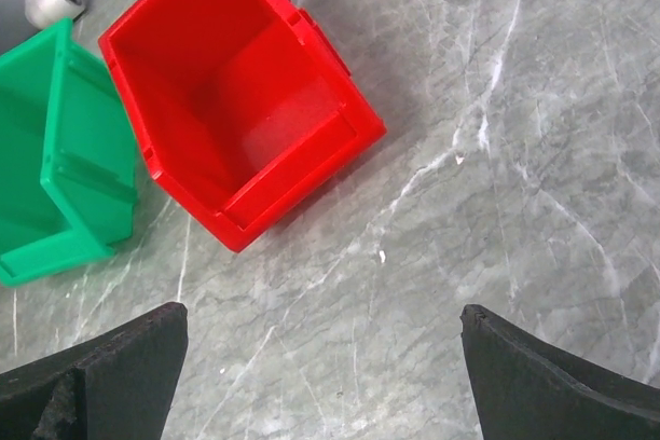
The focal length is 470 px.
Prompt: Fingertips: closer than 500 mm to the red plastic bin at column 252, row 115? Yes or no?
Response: yes

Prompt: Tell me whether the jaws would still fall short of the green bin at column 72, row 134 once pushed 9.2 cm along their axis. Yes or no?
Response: yes

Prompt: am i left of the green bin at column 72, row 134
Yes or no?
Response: no

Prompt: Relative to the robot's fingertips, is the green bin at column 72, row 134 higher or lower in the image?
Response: higher

